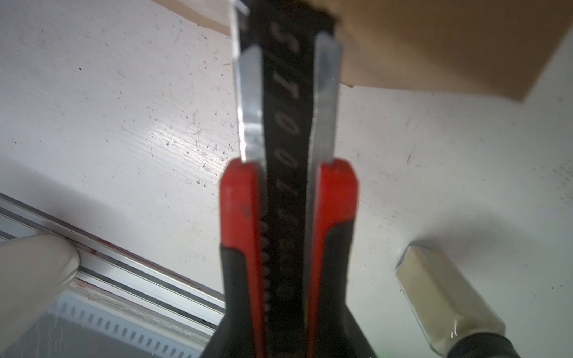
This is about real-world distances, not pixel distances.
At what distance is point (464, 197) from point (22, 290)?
40.8 cm

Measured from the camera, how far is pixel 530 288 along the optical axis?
0.256 meters

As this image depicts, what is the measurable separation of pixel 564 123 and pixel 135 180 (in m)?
0.389

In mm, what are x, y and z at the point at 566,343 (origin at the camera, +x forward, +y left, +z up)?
(281, -340, -187)

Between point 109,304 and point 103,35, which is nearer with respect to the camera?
point 103,35

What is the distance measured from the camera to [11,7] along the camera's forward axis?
0.188 metres

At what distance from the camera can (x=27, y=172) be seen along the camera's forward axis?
23.6 centimetres

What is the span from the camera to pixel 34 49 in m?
0.197

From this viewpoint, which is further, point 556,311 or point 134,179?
point 556,311

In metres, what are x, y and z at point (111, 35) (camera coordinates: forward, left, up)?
(0.191, 0.140, 0.108)

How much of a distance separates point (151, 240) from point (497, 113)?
0.349 meters

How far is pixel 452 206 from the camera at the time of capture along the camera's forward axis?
228 mm

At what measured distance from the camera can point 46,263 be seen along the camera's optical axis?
0.233m

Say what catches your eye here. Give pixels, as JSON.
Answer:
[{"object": "cutter", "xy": [334, 199]}, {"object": "red-and-black utility knife", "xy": [288, 191]}]

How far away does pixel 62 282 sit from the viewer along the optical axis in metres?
0.247

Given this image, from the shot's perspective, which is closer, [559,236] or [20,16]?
[20,16]

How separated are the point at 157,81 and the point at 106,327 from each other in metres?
0.301

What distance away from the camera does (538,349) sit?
0.287 m
